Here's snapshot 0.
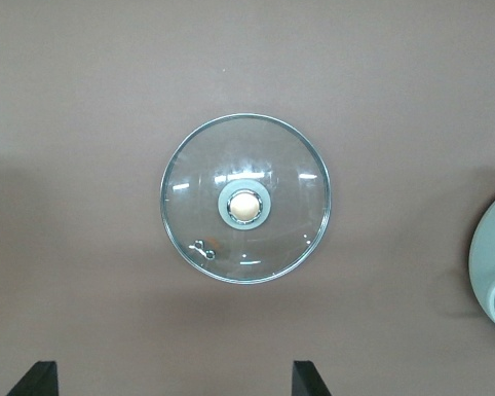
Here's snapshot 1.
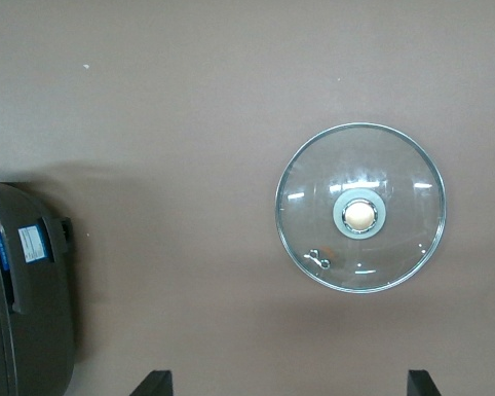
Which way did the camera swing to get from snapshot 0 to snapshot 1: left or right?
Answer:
Left
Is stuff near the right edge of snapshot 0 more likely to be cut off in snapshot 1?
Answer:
Yes
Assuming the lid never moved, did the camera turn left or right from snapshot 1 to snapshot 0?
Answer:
Right
